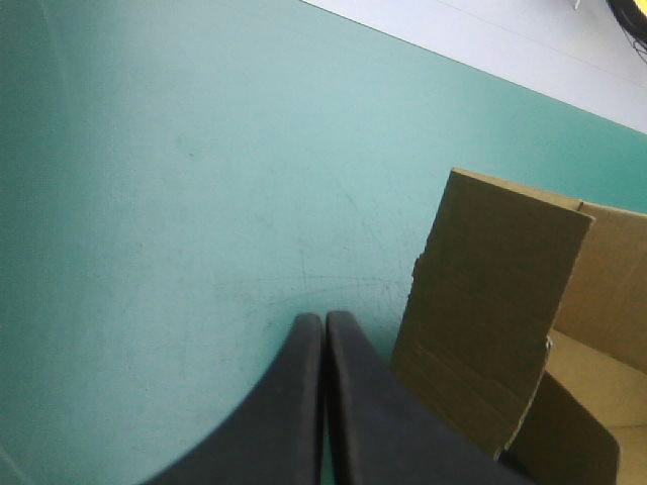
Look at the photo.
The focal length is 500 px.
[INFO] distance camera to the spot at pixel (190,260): 0.350m
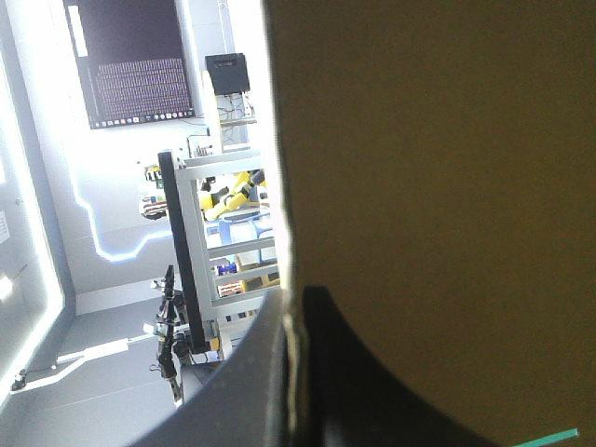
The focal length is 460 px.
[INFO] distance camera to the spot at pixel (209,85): 3.825m
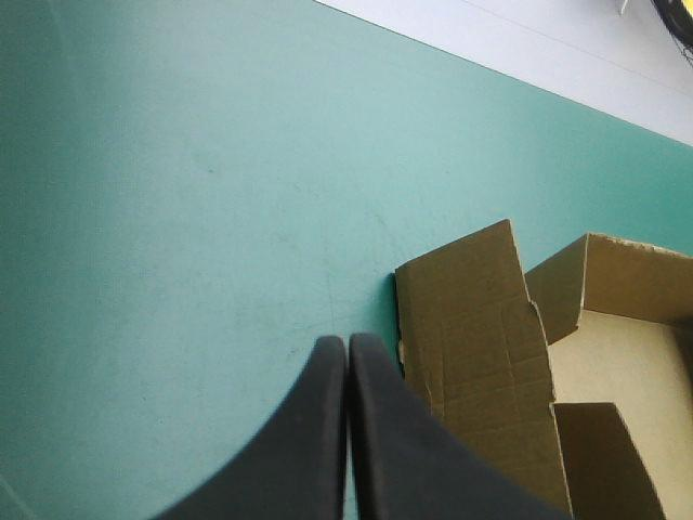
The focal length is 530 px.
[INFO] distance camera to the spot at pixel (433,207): 0.493m
